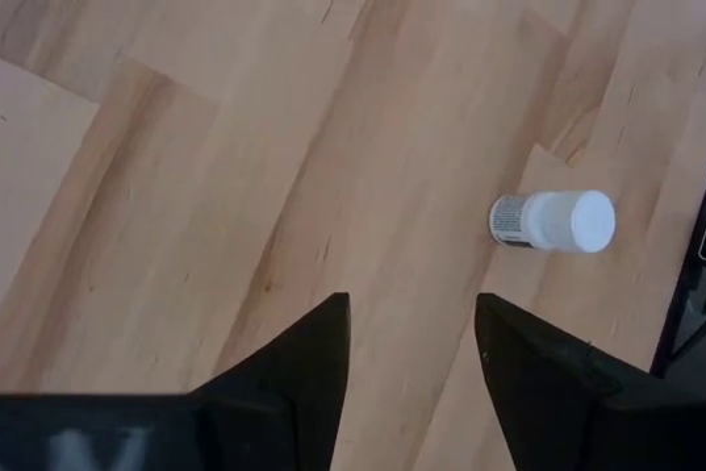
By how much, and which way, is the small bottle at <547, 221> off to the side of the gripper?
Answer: Estimate: 8.4 cm right.
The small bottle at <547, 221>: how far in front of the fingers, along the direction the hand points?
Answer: 13.0 cm.
